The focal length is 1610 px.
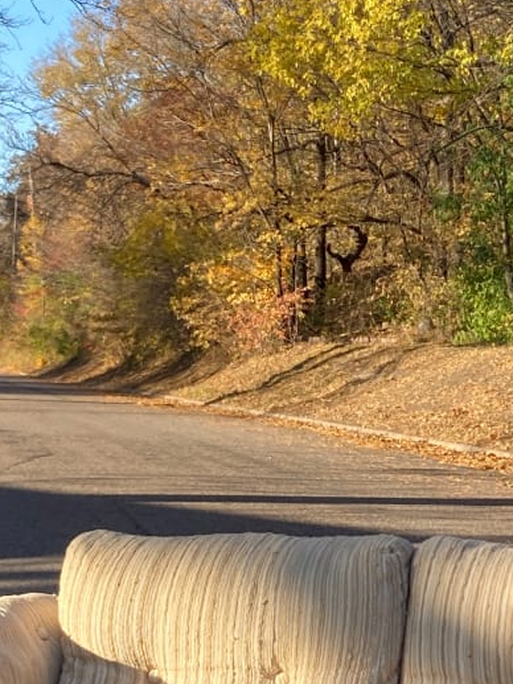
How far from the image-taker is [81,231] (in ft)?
173

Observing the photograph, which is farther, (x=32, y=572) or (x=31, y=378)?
(x=31, y=378)

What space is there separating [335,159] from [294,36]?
6671 mm

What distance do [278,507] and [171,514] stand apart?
106 centimetres

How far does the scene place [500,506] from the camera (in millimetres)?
15129

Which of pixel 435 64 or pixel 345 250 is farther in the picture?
pixel 345 250

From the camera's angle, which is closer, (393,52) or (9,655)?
(9,655)

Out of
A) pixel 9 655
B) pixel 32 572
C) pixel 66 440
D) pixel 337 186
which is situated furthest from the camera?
pixel 337 186

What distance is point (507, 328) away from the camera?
97.9 feet

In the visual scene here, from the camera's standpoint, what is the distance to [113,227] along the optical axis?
4793 cm

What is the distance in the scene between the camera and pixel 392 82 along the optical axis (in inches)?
1103

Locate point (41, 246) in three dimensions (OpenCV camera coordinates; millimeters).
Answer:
(-8435, -3739, 64697)

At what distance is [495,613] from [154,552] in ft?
3.32

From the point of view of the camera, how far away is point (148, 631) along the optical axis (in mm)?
4463

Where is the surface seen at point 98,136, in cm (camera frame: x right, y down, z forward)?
(-413, -538, 4324)

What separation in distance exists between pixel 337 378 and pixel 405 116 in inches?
215

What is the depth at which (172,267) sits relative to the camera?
4589 cm

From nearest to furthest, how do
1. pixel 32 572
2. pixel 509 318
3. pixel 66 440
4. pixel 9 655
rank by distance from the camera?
pixel 9 655 → pixel 32 572 → pixel 66 440 → pixel 509 318

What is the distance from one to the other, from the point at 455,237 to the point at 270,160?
590 centimetres

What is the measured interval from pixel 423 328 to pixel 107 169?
495 inches

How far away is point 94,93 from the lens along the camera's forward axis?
145 feet

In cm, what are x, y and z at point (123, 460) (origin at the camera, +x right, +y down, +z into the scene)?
(-168, 150, 2052)

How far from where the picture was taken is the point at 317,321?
38720 mm
